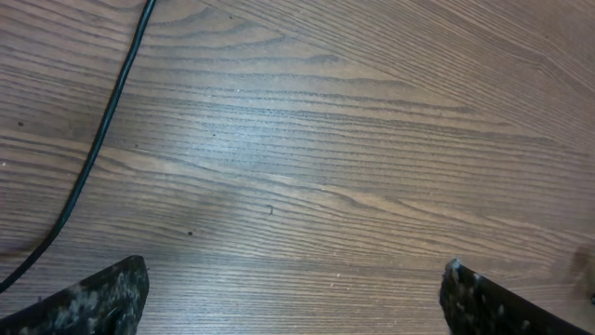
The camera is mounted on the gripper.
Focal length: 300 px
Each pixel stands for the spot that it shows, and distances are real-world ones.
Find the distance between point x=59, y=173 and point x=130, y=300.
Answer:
6.7 in
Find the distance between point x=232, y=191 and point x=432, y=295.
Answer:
10.5 in
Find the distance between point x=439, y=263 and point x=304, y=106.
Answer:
9.6 in
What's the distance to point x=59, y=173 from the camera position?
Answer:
8.0 in
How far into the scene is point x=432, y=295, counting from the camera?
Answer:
13.7 in
